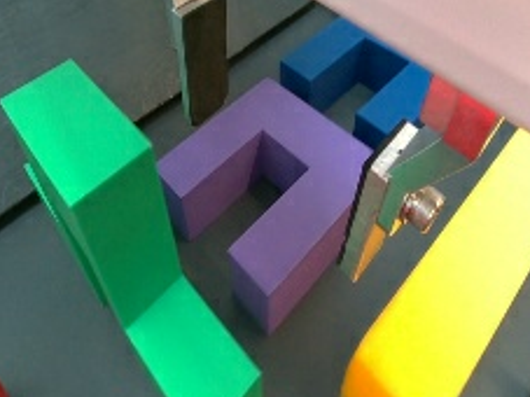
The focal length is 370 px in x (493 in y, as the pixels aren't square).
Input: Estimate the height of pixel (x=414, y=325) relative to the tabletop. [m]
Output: 0.038
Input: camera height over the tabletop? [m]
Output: 0.176
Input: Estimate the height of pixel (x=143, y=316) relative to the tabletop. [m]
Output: 0.045
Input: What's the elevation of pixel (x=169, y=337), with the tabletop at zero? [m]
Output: 0.045
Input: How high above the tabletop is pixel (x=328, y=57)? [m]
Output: 0.030
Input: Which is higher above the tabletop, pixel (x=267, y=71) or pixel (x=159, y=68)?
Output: pixel (x=159, y=68)
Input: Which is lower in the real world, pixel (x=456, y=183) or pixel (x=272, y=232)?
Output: pixel (x=456, y=183)
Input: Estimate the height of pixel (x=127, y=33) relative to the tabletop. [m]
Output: 0.042
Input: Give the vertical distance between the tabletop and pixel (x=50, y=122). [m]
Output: 0.100
